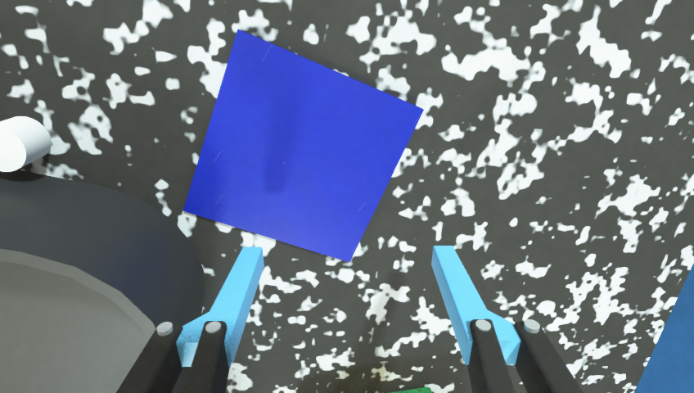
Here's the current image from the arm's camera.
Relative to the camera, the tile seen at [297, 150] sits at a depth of 18.2 cm.
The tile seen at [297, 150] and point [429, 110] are 6.3 cm apart.
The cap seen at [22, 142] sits 15.5 cm from the camera.
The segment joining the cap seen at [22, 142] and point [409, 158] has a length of 16.0 cm.
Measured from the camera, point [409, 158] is 19.2 cm away.
